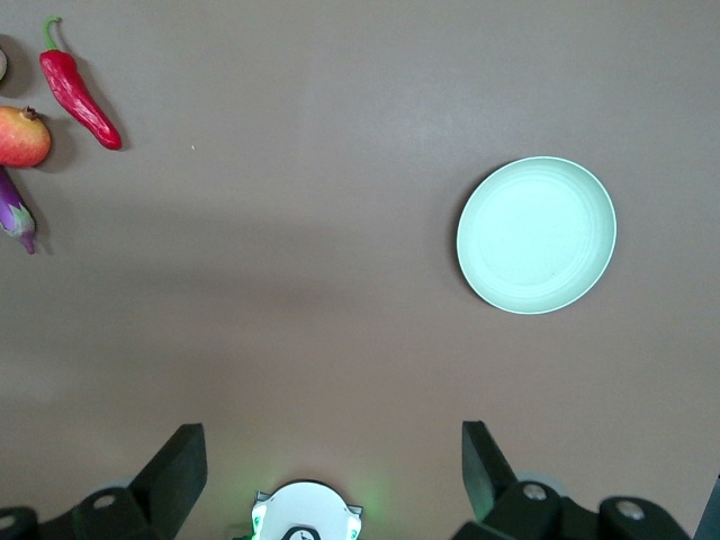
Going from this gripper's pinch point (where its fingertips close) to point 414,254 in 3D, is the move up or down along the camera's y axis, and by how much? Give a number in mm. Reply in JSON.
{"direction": "up", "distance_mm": 85}

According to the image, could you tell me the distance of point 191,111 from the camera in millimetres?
597

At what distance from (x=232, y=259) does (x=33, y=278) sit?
0.308 meters

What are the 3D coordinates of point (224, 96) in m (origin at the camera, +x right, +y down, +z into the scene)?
(-0.189, -0.240, 0.592)

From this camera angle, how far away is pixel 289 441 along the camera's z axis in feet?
2.364

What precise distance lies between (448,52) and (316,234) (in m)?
0.305

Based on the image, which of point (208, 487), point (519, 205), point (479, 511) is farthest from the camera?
point (208, 487)

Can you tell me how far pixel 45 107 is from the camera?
23.50 inches

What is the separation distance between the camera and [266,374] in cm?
69.1

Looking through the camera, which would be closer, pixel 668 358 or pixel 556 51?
pixel 556 51

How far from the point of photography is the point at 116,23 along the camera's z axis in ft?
1.874

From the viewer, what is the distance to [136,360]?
686mm

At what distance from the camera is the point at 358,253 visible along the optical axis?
0.644m

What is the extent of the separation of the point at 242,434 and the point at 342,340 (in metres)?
0.238

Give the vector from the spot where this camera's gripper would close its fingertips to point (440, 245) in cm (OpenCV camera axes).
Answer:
(12.5, -9.8, 47.6)

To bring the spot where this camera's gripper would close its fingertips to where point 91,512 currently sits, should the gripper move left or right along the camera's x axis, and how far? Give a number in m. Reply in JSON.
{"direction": "left", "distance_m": 0.051}

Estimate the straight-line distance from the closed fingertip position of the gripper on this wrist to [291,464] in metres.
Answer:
0.635

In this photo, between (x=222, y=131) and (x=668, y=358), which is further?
(x=668, y=358)

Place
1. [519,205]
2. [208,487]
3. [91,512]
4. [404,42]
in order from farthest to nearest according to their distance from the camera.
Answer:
[208,487]
[519,205]
[404,42]
[91,512]

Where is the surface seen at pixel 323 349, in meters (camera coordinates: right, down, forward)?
(-0.061, 0.121, 0.680)

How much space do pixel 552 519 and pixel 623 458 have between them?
2.587 feet

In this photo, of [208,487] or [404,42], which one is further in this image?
[208,487]

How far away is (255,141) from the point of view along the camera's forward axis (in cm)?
60.6

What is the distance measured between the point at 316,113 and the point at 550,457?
0.664m

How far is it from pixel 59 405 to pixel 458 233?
2.280 ft

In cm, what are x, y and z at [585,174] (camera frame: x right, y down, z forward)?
(31.0, -13.5, 60.0)

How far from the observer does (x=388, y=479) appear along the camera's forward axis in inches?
29.05
